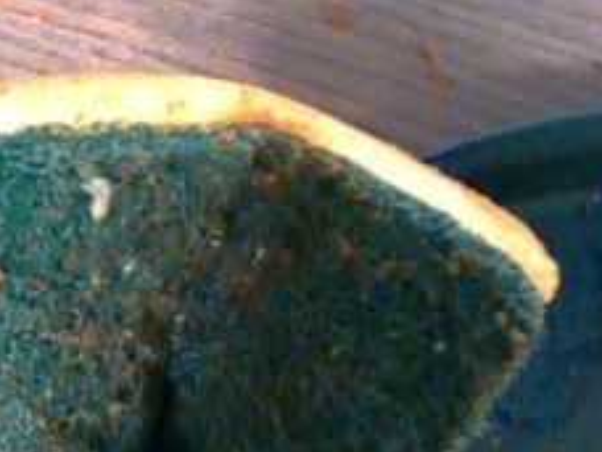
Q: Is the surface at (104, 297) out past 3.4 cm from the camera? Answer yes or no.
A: Yes.
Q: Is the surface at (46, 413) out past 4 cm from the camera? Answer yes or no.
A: Yes.
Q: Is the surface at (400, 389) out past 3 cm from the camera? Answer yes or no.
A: Yes.
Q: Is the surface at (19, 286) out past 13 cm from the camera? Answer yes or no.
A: No.
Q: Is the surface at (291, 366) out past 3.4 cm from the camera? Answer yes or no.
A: Yes.
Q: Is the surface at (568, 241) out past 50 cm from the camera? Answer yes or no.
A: No.
